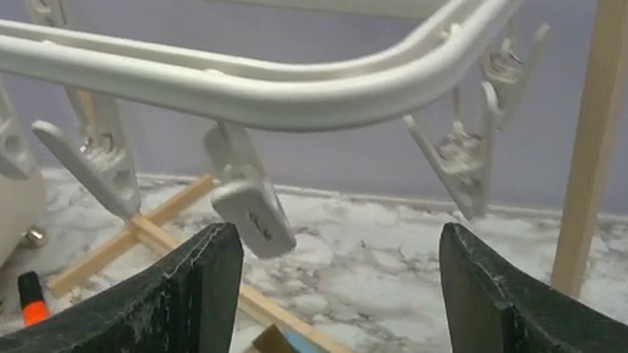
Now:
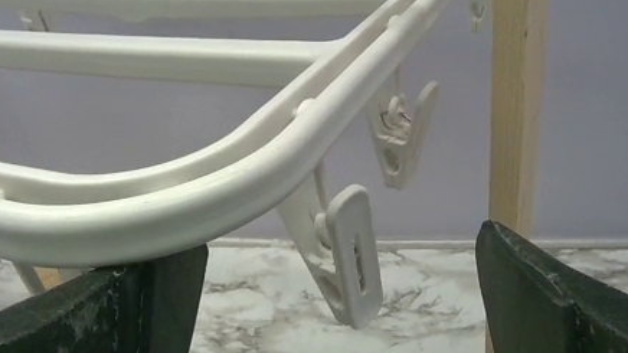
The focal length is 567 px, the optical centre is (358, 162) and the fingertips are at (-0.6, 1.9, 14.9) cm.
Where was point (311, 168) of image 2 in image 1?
[457, 81]
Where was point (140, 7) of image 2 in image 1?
out of view
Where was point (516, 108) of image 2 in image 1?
[610, 60]
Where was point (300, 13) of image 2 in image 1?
out of view
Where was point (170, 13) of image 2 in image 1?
out of view
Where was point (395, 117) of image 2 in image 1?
[506, 58]
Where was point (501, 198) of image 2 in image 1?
[583, 162]
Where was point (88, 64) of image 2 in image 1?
out of view
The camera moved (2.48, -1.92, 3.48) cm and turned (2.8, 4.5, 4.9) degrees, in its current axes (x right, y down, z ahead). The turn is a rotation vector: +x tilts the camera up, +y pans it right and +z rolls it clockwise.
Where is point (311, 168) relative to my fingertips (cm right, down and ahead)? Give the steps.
Same point in image 1: (457, 81)
Lens distortion: small
Corrected for the turn = (457, 81) rotated by (-2.8, -4.5, -4.9) degrees = (405, 104)
Disparity in x = 405 − 311 = 94 px
Pixels from centre = 405 − 358 = 47 px
Depth = (focal length × move right − pixels from centre × move ahead) ÷ disparity = (567 × 2.48 − 47 × 3.48) ÷ 94 = (1406.16 − 163.56) ÷ 94 = 1242.6 ÷ 94 = 13.2 cm
Right of the camera = (x − centre x) × depth ÷ focal length = (311 − 358) × 13.2 ÷ 567 = -1.1 cm
Down from the camera = (y − centre y) × depth ÷ focal length = (168 − 162) × 13.2 ÷ 567 = 0.1 cm
Offset = (right, down, depth) − fingertips = (-1.1, 0.1, 13.2) − (-0.6, 1.9, 14.9) = (-0.5, -1.8, -1.7) cm
Between the fingers? no
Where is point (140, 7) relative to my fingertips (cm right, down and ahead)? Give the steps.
Same point in image 1: out of view, so can't triangulate
Depth by eye ≈ 28.4 cm
Right of the camera = (x − centre x) × depth ÷ focal length = (140 − 358) × 28.4 ÷ 567 = -10.9 cm
Down from the camera = (y − centre y) × depth ÷ focal length = (7 − 162) × 28.4 ÷ 567 = -7.8 cm
Offset = (right, down, depth) − fingertips = (-10.9, -7.8, 28.4) − (-0.6, 1.9, 14.9) = (-10.3, -9.7, 13.5) cm
Between the fingers? no
